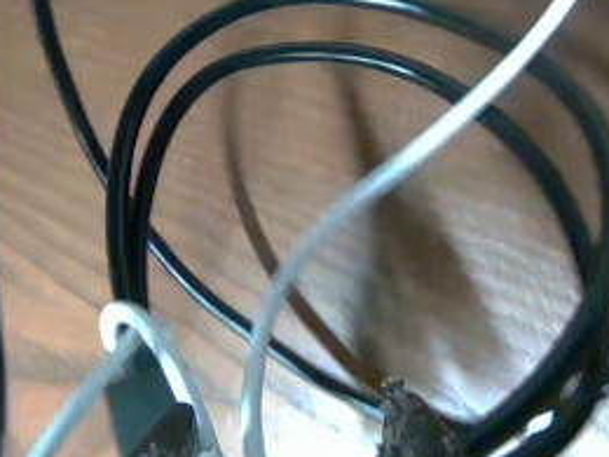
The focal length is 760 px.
which of the spot at pixel (190, 333) and the spot at pixel (546, 240) does the camera see from farther away
The spot at pixel (190, 333)
Find the real distance, not the image one, between the spot at pixel (579, 418) and the spot at pixel (436, 15). In centimeters, please. A rough figure will do.
Around 10 cm
Depth to the spot at pixel (579, 418), please. In centimeters, please. A rough figure will do.
Around 16 cm
For the spot at pixel (556, 59) and the spot at pixel (305, 45), which is farther from the camera?
The spot at pixel (305, 45)
Depth estimate for the spot at pixel (518, 17), please. In centimeters, please. A rough figure will do.
Around 17 cm
Let me know whether the spot at pixel (436, 15) is farther from the camera than 30 cm.
No
How far are the spot at pixel (556, 59) and the spot at pixel (190, 333) from each other (centimeters)? A rough figure will do.
Around 12 cm
